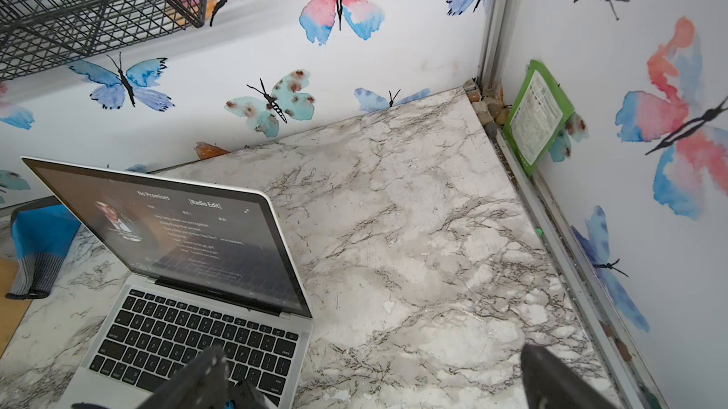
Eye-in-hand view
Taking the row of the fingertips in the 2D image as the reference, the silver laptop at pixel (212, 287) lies above it.
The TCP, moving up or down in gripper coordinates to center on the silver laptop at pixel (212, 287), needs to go 0.20 m down.
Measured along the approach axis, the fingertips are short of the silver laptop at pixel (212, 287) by 0.25 m.
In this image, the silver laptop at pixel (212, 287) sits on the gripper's left.
